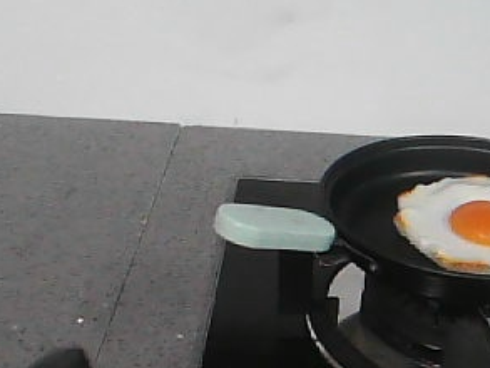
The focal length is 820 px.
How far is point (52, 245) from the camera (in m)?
0.57
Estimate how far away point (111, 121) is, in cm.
74.5
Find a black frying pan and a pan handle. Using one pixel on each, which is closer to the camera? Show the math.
Black frying pan: pixel (363, 184), depth ≈ 50.0 cm
Pan handle: pixel (248, 226), depth ≈ 37.6 cm
Comparison: 37.6 < 50.0
Closer to the camera: pan handle
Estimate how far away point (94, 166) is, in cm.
67.1
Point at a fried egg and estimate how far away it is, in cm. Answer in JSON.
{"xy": [475, 223], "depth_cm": 46.1}
